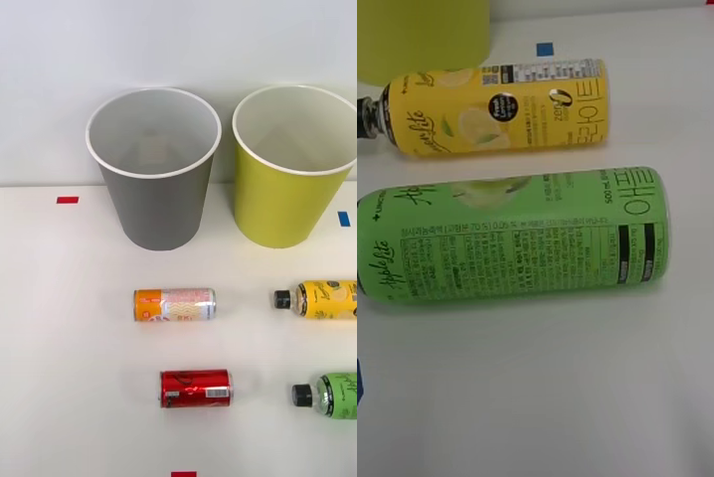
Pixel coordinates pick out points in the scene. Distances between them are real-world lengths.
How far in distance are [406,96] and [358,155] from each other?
80 millimetres

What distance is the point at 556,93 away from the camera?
366 mm

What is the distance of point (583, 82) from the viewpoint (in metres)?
0.365

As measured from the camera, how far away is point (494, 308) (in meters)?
0.290

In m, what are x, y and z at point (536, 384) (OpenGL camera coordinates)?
(0.000, -0.070, -0.253)

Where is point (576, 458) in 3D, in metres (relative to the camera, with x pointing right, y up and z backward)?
(0.018, -0.094, -0.224)

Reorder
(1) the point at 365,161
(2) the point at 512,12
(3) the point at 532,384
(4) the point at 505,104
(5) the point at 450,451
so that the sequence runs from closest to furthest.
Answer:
(5) the point at 450,451
(3) the point at 532,384
(4) the point at 505,104
(1) the point at 365,161
(2) the point at 512,12

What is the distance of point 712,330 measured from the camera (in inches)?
10.55

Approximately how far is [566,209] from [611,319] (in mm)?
67

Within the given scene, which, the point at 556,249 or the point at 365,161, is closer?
the point at 556,249

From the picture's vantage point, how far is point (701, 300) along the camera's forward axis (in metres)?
0.284

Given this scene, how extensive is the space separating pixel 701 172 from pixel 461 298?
19.8cm

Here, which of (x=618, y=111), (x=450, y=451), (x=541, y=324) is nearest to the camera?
(x=450, y=451)

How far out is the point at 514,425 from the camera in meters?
0.238

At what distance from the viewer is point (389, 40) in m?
0.481

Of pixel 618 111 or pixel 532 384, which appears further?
pixel 618 111

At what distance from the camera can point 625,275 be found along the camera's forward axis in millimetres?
267

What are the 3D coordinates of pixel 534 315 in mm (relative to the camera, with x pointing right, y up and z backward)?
(0, -41, -285)

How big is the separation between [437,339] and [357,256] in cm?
6.0

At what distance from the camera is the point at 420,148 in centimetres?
38.8

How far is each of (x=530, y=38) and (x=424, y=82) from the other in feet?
0.849

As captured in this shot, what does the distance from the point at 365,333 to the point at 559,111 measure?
20.0cm

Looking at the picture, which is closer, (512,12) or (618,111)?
(618,111)
